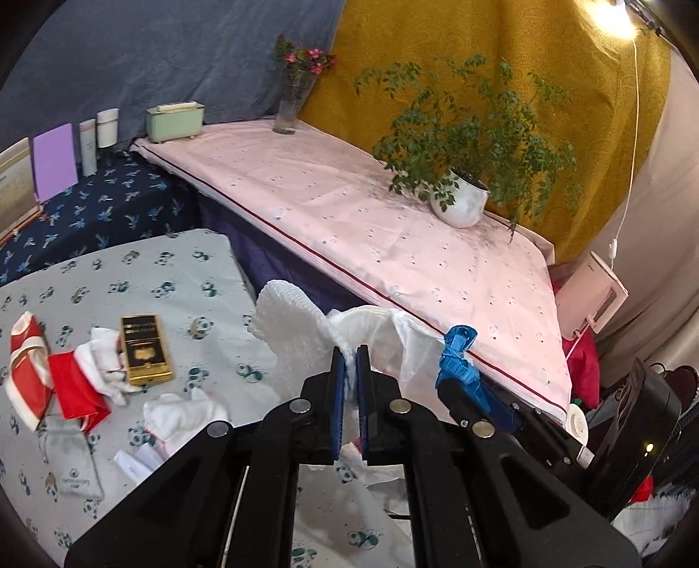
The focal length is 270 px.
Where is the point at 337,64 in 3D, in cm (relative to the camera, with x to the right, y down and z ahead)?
(-5.3, -87.4, 81.2)

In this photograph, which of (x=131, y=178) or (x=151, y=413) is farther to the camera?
(x=131, y=178)

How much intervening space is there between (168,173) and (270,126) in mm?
540

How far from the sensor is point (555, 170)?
48.0cm

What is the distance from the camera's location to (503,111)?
0.40 m

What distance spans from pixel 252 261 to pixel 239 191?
313 millimetres

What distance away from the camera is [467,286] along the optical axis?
505 millimetres

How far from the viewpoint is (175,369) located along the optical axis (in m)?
0.25

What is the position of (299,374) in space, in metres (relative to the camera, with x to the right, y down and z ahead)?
(-0.028, 0.051, 0.143)

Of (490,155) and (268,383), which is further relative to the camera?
(490,155)

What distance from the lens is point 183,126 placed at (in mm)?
630

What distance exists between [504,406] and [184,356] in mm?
329

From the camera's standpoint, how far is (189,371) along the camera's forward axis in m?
0.26

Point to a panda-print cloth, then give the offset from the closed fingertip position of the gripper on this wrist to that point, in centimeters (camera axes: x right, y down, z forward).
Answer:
(184, 267), offset (-26.3, -6.1, 23.6)

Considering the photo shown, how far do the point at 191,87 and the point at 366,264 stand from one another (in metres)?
0.94

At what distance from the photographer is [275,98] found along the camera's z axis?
98.6 centimetres

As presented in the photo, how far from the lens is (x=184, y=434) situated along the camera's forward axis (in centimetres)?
17.9

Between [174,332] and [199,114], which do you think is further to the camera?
[199,114]

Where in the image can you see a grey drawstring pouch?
(77, 468)
